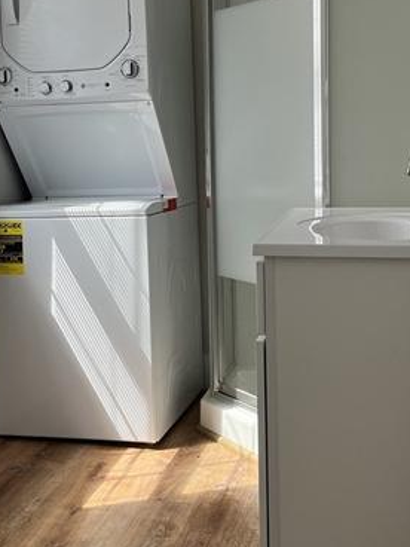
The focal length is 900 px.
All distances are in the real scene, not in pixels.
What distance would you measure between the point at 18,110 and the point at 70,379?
988 millimetres

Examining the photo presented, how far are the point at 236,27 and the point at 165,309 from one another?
105 cm

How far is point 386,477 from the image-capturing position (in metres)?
1.94

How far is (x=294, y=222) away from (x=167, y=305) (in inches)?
40.6

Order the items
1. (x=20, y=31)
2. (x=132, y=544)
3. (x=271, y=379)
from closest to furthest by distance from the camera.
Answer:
(x=271, y=379)
(x=132, y=544)
(x=20, y=31)

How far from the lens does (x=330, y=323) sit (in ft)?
6.30

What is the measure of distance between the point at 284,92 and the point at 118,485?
4.50 feet

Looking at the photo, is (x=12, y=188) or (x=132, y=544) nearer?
(x=132, y=544)

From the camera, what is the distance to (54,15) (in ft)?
10.3

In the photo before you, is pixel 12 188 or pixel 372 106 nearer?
pixel 372 106

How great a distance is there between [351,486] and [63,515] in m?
1.06

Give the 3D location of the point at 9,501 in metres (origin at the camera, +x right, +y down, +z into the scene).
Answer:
(-0.59, 0.68, 2.80)

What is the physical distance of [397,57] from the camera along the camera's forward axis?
2.70 meters

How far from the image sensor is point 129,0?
309 centimetres

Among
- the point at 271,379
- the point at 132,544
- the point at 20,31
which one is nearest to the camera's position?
the point at 271,379

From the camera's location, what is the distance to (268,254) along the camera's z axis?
1929mm

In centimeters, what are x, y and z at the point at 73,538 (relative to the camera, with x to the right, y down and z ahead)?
(-36, 71, 255)

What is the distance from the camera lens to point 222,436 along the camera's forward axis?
10.8 feet

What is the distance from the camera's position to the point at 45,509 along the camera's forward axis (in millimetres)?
2743

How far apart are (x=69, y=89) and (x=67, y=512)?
1414 millimetres

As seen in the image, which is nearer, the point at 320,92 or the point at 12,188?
the point at 320,92

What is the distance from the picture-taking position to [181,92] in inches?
139

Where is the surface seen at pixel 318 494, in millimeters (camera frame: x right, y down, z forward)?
(239, 461, 1972)
